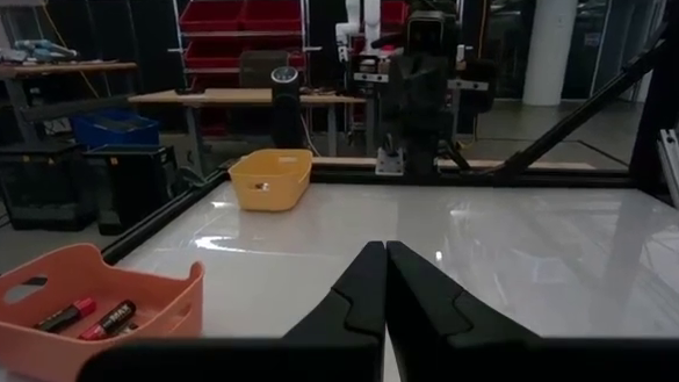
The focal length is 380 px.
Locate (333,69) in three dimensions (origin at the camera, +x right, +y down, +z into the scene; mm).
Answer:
(-56, -1179, 3644)

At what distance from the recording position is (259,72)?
136.85 inches

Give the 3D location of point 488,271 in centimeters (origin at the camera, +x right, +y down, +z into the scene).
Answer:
(16.0, 8.6, 39.9)

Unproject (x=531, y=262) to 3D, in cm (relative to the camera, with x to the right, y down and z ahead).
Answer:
(21.3, 8.0, 41.2)

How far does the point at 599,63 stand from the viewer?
490.5 cm

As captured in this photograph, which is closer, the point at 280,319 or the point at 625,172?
the point at 280,319

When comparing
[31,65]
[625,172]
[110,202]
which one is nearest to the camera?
[625,172]

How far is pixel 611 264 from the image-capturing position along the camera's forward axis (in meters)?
0.405

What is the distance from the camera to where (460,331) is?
0.189ft

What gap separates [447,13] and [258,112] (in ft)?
9.811

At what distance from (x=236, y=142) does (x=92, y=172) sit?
56.13 inches

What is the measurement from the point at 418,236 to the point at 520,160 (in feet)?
0.904

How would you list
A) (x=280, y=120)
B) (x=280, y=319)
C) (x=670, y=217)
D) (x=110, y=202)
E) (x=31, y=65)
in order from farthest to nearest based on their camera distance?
(x=31, y=65) > (x=110, y=202) > (x=280, y=120) > (x=670, y=217) > (x=280, y=319)

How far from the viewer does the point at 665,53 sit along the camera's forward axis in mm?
534

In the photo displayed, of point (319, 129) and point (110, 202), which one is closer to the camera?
point (110, 202)

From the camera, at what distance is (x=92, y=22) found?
3.855 metres

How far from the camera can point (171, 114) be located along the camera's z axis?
3534mm

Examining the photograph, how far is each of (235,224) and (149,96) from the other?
296.3 cm

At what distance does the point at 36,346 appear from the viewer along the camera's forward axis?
0.242 metres

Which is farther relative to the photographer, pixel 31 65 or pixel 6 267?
pixel 31 65

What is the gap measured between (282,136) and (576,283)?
146.1cm

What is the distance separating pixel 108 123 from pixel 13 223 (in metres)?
1.034

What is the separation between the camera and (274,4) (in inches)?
141.15
